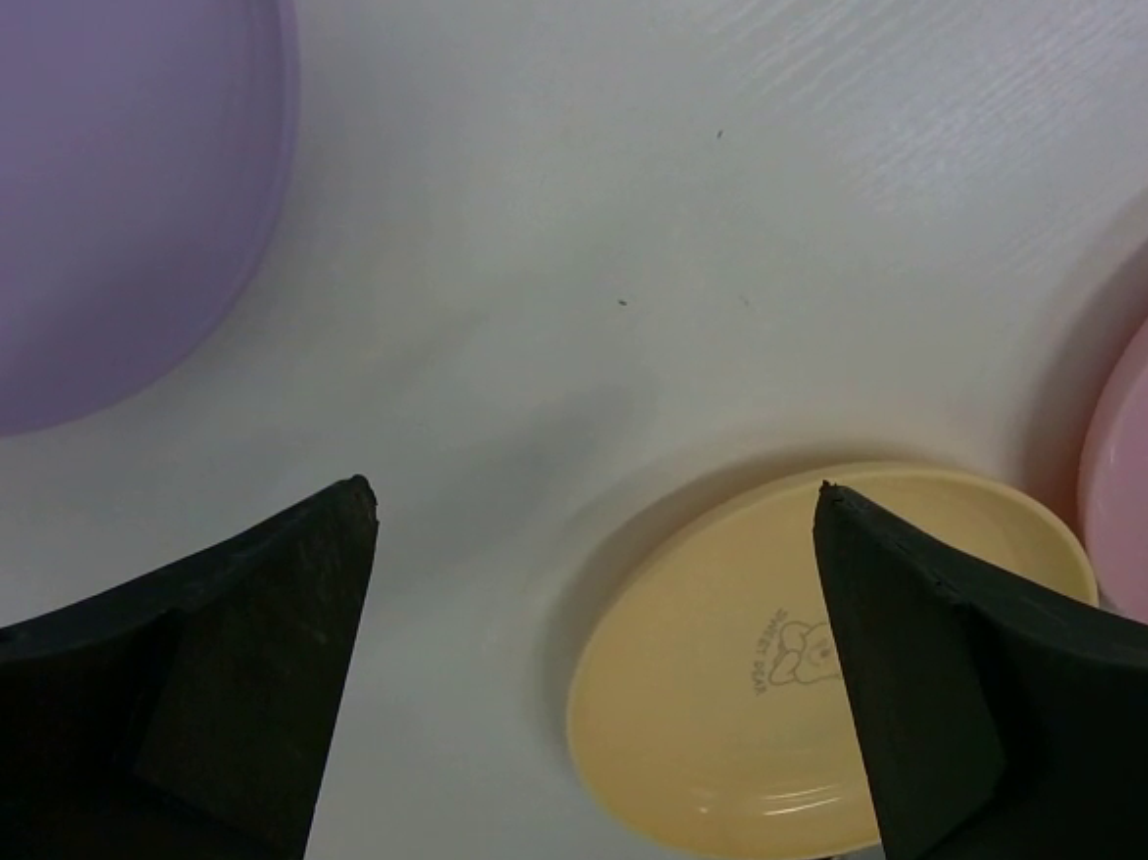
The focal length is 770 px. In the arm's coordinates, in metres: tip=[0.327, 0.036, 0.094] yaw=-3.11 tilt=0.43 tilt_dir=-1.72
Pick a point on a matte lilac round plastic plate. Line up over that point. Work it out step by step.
Matte lilac round plastic plate: pixel (145, 46)
Spot straight below the gripper: (585, 347)
Error right in the picture ≈ -0.097 m
Error up in the picture ≈ 0.082 m
Picture right, in the arm's axes = (cos(yaw), sin(yaw)) = (cos(-3.11), sin(-3.11)) = (-1.000, -0.032)
Picture up, in the arm's axes = (-sin(yaw), cos(yaw)) = (0.032, -1.000)
Move = error right · picture right + error up · picture up = -0.097 · (-1.000, -0.032) + 0.082 · (0.032, -1.000) = (0.100, -0.079) m
Target = tip + move = (0.327, 0.036) + (0.100, -0.079) = (0.427, -0.043) m
Distance to move = √(0.100² + (-0.079)²) = 0.127 m
Lined up to begin with (within 0.02 m)? 0.127 ≥ 0.02, so no
